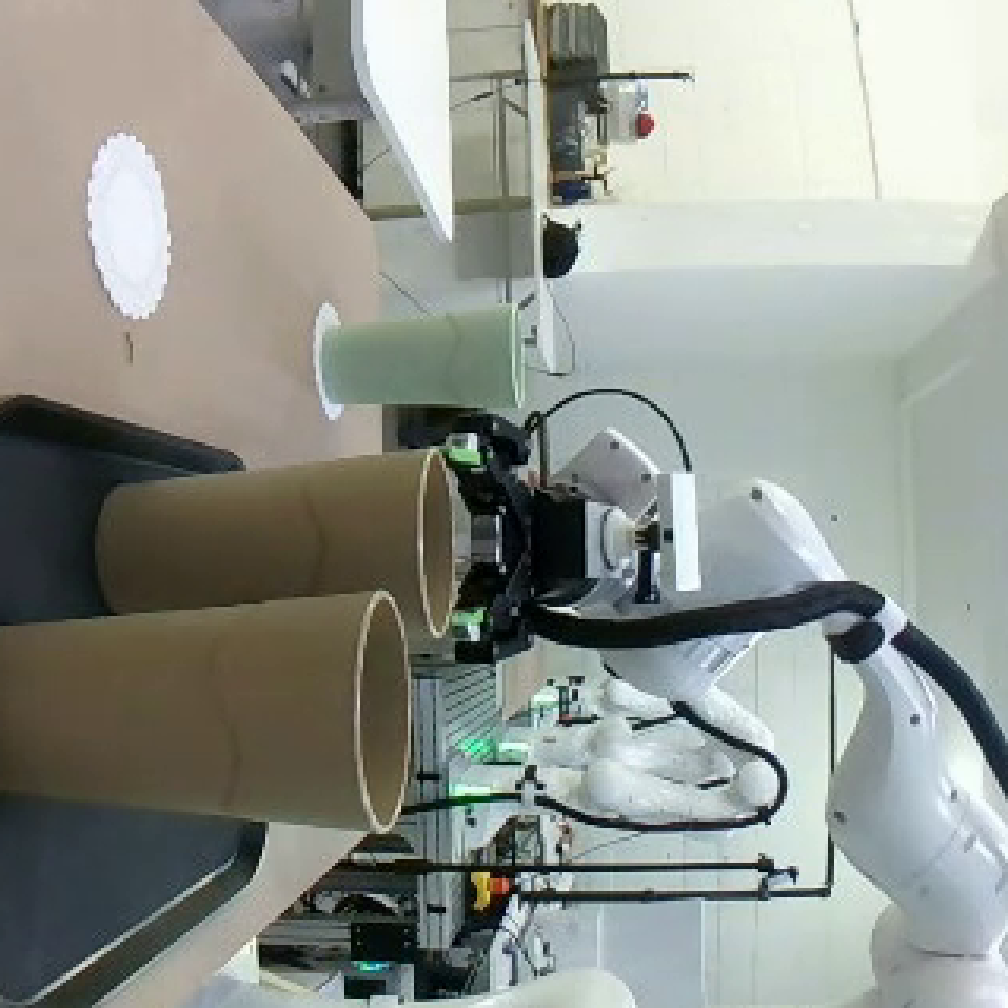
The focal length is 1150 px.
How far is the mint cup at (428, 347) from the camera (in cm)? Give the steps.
Real size ≈ 7.4 cm
Edges: (424, 314), (435, 405)
Apparent size = √((435 - 424)² + (405 - 314)²) = 92 px
Distance = focal length · real size / apparent size = 1150 · 7.4 / 92 = 92.5 cm
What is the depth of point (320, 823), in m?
0.390
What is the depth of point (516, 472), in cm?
72.2
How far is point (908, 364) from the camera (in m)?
4.523
